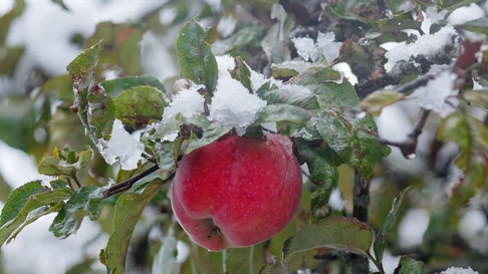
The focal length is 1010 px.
What gripper opening do I need for the red apple? Answer: About 76mm.
How far is the green leaf seen at (125, 231) from where the picture was taken? Answer: Somewhere near 578mm.
